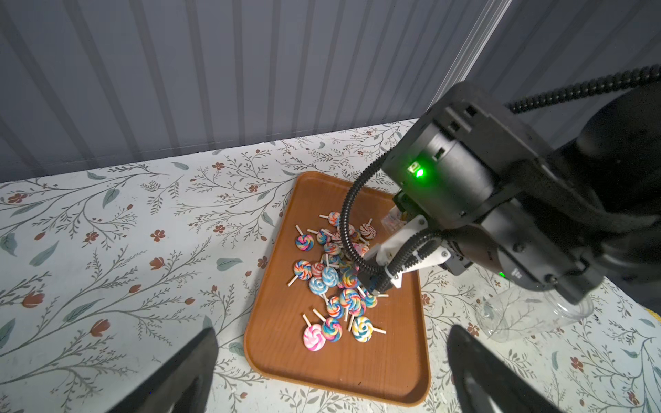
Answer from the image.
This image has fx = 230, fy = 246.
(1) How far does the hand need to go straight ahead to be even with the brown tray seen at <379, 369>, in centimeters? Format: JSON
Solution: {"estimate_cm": 10.1}
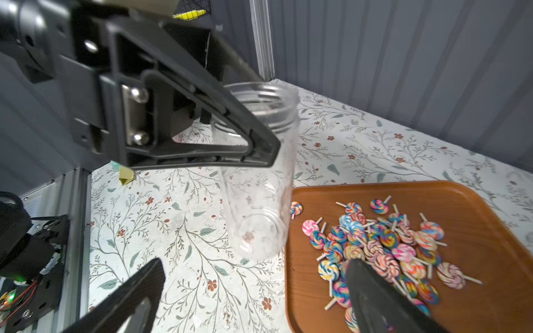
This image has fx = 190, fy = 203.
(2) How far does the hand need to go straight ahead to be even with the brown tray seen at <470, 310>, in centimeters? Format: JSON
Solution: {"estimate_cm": 6.2}
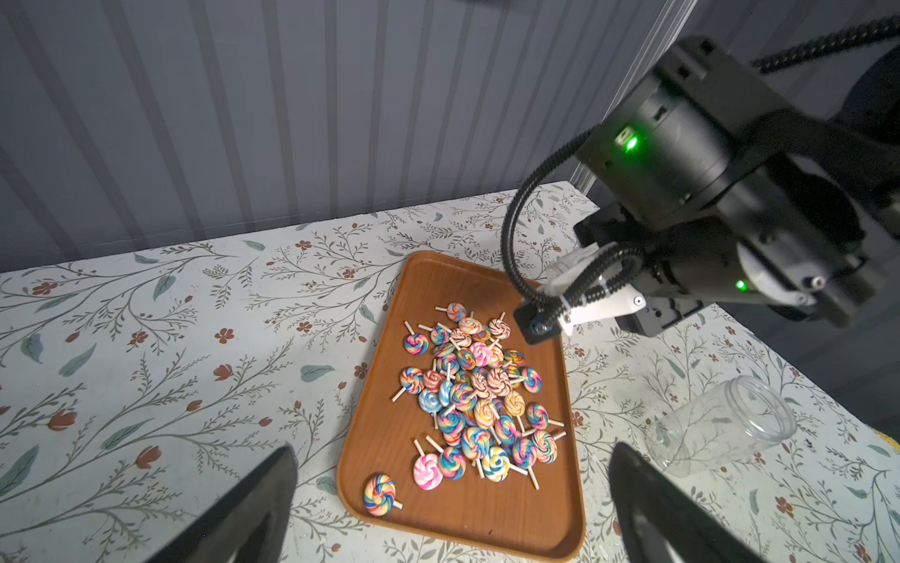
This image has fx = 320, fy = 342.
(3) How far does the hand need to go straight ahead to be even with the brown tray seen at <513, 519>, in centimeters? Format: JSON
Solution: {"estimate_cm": 9.6}
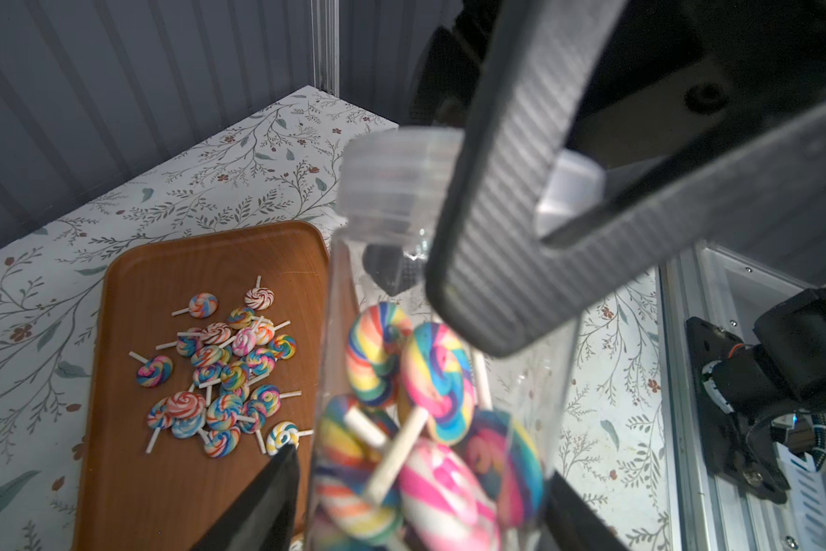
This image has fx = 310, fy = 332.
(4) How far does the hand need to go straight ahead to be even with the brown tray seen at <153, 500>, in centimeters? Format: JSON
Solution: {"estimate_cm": 7.6}
